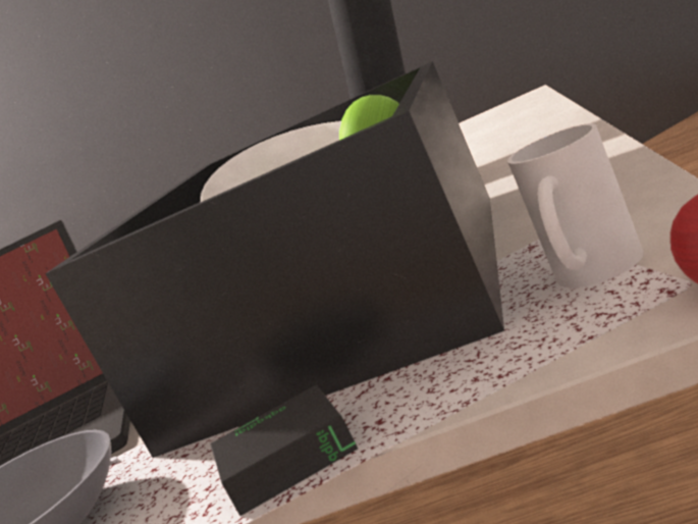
**Question:** If you measured straight from the spot at pixel <682, 519> to the spot at pixel <227, 450> with a ruler, what would you get?
**Answer:** 1.182 meters

**Question:** Please report the distance between the lens and the box seen at <280, 449>.
**Answer:** 0.502 meters

**Question:** For this image, determine the depth of the bowl seen at <20, 505>.
**Answer:** 0.656 meters

